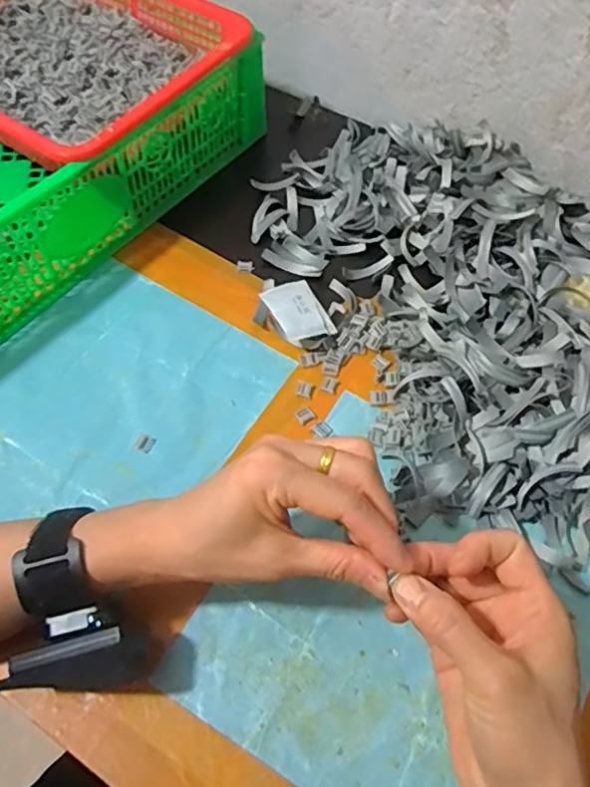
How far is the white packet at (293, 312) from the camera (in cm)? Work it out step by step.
Opposite edges: (259, 296), (336, 333)
Actual size ~ 6.9 cm
Apparent size = sqrt((336 - 259)**2 + (333 - 296)**2) = 85 px
Focal length ~ 590 px
Depth = focal length * actual size / apparent size = 590 * 6.9 / 85 = 47.9 cm
